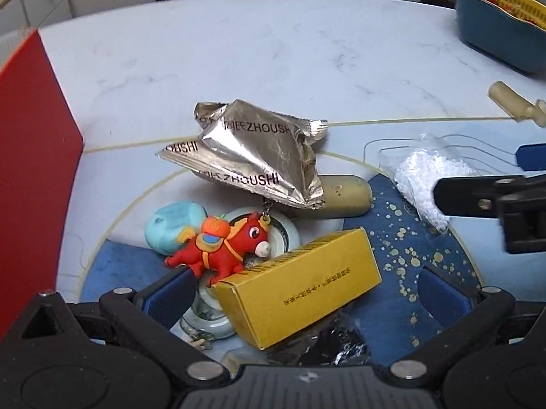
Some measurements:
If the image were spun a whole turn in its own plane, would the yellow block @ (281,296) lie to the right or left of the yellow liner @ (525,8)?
Left
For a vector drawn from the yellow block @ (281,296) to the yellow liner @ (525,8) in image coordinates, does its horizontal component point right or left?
Right
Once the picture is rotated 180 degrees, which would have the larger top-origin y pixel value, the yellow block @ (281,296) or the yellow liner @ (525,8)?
The yellow liner
